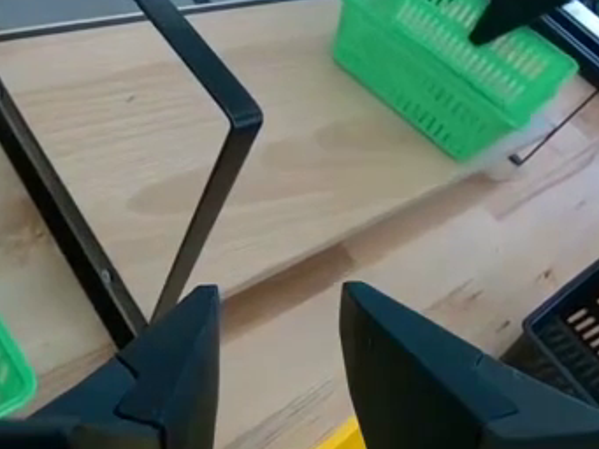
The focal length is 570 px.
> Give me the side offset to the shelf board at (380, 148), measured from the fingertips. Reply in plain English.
Looks like 3.7 inches to the right.
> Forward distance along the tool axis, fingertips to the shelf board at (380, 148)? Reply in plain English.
About 11.0 inches.
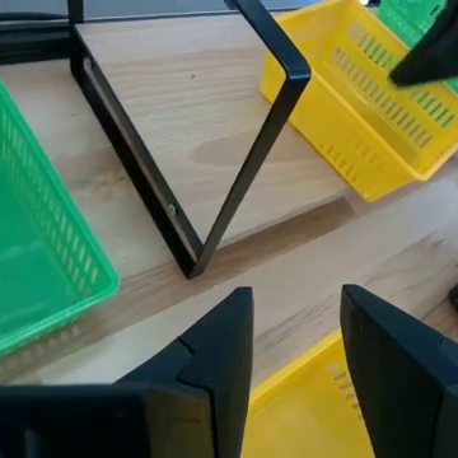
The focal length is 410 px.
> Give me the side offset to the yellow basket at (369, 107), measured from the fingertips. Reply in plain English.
Looks like 3.6 inches to the right.
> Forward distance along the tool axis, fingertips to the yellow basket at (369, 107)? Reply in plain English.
About 11.9 inches.
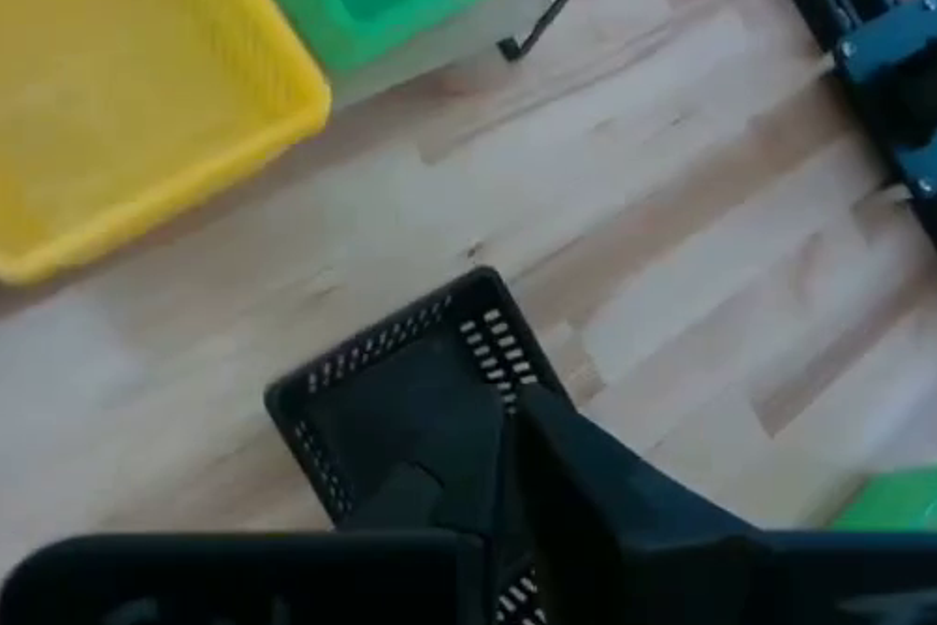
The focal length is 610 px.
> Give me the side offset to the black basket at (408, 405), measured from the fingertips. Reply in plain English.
Looks like 1.3 inches to the left.
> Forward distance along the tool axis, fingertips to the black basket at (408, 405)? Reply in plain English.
About 6.8 inches.
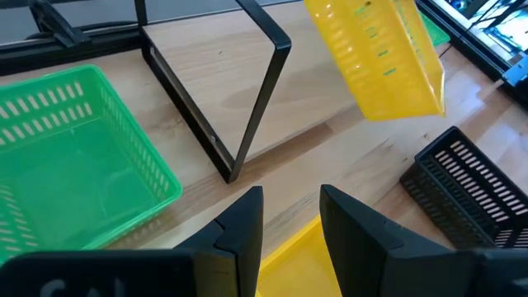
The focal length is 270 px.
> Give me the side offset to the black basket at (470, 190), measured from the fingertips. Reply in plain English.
Looks like 10.8 inches to the right.
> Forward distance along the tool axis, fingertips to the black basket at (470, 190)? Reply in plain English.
About 9.2 inches.
